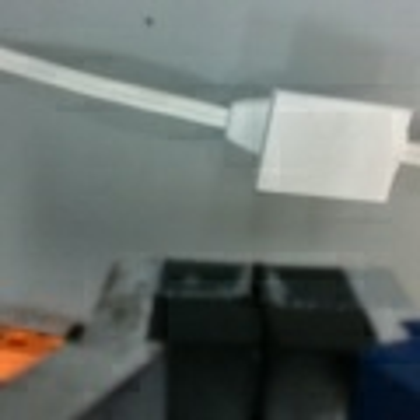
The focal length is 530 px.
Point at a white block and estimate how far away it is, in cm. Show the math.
Location: (320, 145)
Edges: (267, 140), (399, 159)
Apparent size = √((399 − 267)² + (159 − 140)²) = 133 px
Actual size ≈ 4.2 cm
Depth = focal length × actual size ÷ apparent size = 530 × 4.2 ÷ 133 = 16.7 cm
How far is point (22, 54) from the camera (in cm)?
17.5
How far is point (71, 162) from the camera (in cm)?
18.8
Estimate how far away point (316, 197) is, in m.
0.194
